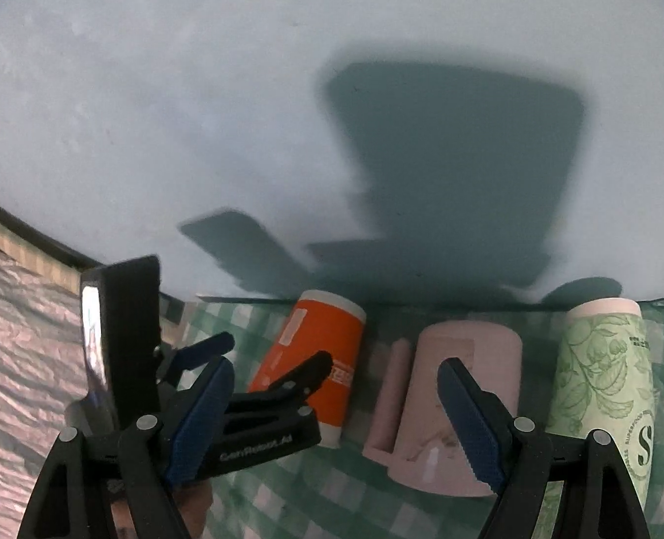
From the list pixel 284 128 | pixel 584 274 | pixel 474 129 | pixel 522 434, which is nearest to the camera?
pixel 522 434

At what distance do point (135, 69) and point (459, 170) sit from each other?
13.5 centimetres

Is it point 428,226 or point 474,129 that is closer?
point 474,129

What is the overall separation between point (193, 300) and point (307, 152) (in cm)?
44.6

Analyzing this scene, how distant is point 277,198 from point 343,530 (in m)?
0.264

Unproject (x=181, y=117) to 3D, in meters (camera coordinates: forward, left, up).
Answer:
(0.109, 0.065, 0.066)

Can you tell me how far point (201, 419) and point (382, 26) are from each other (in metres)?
0.123

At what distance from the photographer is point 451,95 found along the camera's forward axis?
0.077 metres

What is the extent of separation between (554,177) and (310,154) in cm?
9.8

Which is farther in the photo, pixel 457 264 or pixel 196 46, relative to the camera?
pixel 457 264

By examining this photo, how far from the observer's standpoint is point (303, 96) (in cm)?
9.2

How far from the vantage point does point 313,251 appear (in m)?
0.206

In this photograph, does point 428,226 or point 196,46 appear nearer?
point 196,46

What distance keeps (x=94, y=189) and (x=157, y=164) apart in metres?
0.103

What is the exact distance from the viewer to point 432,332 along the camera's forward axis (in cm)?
16.6

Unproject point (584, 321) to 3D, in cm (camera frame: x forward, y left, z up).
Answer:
(12.2, -13.7, -2.6)

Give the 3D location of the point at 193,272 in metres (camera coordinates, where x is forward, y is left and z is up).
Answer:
(0.340, 0.165, -0.002)

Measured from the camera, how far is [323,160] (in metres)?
0.123

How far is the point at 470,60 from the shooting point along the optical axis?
0.208 feet

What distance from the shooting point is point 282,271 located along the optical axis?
0.836 feet

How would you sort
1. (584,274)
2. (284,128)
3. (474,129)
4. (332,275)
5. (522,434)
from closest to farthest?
(522,434)
(474,129)
(284,128)
(584,274)
(332,275)

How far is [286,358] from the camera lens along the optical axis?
8.22 inches

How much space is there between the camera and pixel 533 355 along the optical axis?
17.5 centimetres
